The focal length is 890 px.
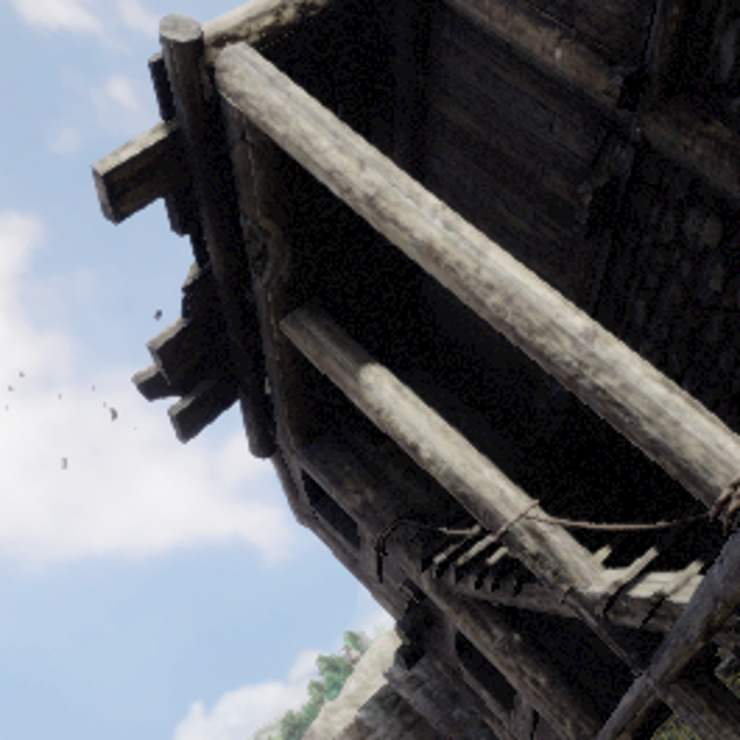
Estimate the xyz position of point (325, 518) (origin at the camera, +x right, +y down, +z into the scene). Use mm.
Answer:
(-523, 1956, 11813)

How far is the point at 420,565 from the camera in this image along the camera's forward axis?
30.6 ft

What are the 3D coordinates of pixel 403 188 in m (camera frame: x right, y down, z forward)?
(0.28, -1.18, 6.40)

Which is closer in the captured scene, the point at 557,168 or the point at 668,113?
the point at 668,113

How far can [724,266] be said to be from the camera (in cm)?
688

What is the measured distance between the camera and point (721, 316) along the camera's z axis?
282 inches

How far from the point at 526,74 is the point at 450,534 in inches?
177

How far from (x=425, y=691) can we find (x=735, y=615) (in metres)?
10.4

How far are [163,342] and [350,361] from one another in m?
1.84

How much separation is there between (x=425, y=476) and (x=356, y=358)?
4804 millimetres

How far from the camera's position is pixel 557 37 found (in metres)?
7.28

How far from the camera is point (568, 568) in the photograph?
6901 mm

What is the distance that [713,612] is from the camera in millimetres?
5286

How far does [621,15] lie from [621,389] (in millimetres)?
3136

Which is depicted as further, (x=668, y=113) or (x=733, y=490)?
(x=668, y=113)

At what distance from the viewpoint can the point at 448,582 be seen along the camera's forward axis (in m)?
9.23

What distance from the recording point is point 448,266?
6.03 metres

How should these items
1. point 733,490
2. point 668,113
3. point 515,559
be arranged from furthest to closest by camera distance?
point 515,559
point 668,113
point 733,490

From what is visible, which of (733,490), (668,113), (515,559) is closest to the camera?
(733,490)

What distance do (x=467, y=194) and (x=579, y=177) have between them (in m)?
1.65

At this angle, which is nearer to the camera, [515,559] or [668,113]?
[668,113]

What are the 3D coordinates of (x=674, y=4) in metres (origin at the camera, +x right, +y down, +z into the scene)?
(2.08, -2.43, 6.18)

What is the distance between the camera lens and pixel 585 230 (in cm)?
749
